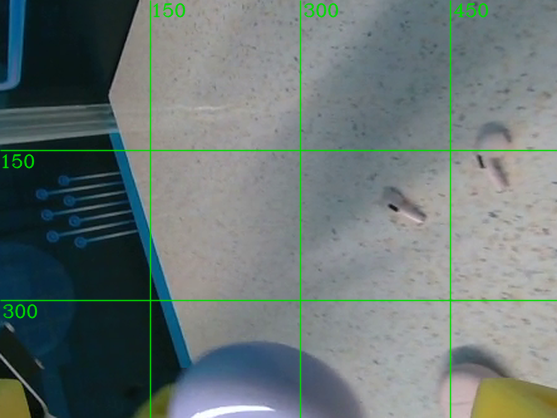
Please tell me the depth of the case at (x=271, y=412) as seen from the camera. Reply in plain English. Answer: The camera sees the case at (x=271, y=412) at a depth of 10.5cm.
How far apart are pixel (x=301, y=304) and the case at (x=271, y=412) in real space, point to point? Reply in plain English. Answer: The estimated distance from the case at (x=271, y=412) to pixel (x=301, y=304) is 34.6cm.
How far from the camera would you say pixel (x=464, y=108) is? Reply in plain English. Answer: From the viewpoint of this photo, pixel (x=464, y=108) is 28.8cm away.
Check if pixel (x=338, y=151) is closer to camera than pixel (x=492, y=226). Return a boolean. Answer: False
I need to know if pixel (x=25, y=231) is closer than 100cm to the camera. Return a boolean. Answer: True
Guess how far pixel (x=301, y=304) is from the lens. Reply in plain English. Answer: Pixel (x=301, y=304) sits 44.7cm from the camera.
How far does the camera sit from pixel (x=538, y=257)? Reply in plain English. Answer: In camera coordinates, pixel (x=538, y=257) has a depth of 26.6cm.
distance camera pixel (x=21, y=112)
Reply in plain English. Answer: The picture puts pixel (x=21, y=112) at a depth of 76.5cm.
